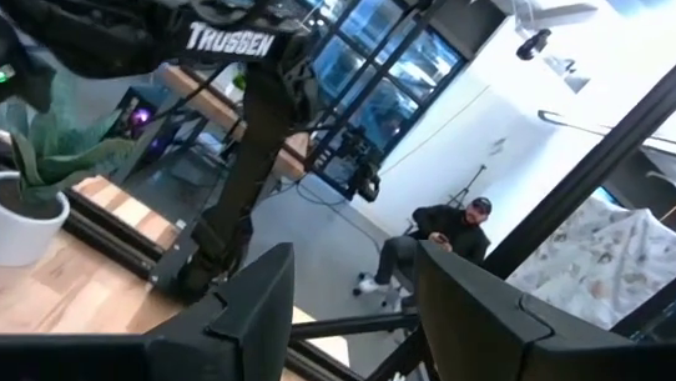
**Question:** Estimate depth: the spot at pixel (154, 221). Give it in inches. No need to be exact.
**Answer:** Looks like 29 in.

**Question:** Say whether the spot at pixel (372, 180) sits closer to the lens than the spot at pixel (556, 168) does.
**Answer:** yes

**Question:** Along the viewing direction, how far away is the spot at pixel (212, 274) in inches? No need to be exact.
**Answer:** I'd say 24 in.

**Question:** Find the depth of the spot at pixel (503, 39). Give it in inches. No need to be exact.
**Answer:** 167 in.

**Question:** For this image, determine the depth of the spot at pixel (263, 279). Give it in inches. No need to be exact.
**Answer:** I'd say 3 in.

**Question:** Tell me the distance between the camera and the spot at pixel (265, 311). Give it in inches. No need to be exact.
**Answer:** The depth is 3 in.

